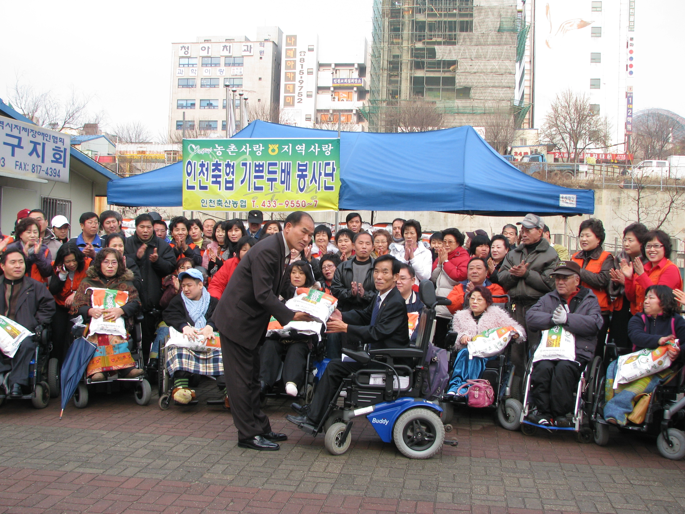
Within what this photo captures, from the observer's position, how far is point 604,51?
58.5 metres

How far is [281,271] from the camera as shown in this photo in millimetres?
4811

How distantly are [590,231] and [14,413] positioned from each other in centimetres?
603

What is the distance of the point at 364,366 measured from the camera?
475 cm

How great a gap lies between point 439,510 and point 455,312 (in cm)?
293

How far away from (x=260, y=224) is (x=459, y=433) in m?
4.36

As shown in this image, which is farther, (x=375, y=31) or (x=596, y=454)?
(x=375, y=31)

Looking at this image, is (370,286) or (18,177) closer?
(370,286)

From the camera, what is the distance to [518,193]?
24.8 ft

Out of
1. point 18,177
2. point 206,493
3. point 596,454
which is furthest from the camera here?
point 18,177

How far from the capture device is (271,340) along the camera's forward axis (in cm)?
580

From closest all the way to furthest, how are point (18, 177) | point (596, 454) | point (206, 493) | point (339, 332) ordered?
1. point (206, 493)
2. point (596, 454)
3. point (339, 332)
4. point (18, 177)

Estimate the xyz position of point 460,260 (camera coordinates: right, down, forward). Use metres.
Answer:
(1.40, 0.04, 6.80)

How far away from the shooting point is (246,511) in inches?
141

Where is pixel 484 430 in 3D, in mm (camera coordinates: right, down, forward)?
(1353, 1660, 5480)

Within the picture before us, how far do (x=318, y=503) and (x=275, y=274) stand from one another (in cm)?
181

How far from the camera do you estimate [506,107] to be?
55437mm

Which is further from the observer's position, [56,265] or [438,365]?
[56,265]

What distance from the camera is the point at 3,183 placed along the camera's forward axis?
8970mm

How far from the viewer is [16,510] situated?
3.51 meters

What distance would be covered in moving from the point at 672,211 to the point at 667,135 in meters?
28.8

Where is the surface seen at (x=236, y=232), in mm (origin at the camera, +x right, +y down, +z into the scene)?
(-1401, -319, 7572)

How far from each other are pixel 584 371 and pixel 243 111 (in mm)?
19839
